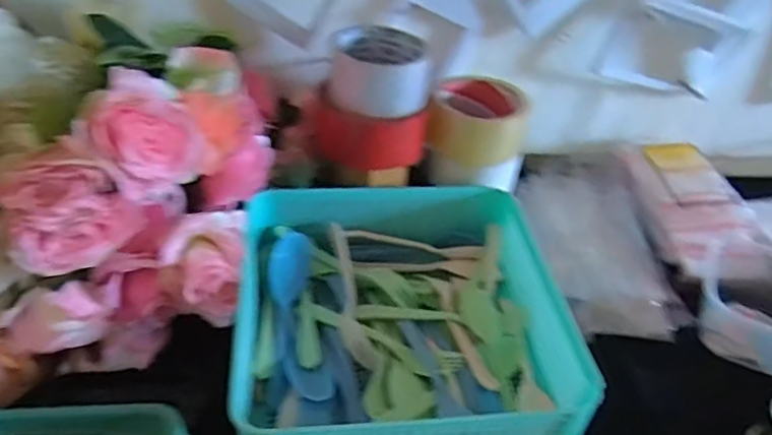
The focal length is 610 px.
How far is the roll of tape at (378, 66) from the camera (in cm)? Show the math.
Endpoints: (329, 72), (430, 72)
Actual size ≈ 9.3 cm
Apparent size = 430 − 329 = 101 px
Depth = focal length × actual size ÷ apparent size = 610 × 9.3 ÷ 101 = 56.2 cm
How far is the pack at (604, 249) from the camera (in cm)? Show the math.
Endpoints: (552, 156), (645, 338)
Actual size ≈ 21.4 cm
Apparent size = √((645 − 552)² + (338 − 156)²) = 204 px
Depth = focal length × actual size ÷ apparent size = 610 × 21.4 ÷ 204 = 64.0 cm
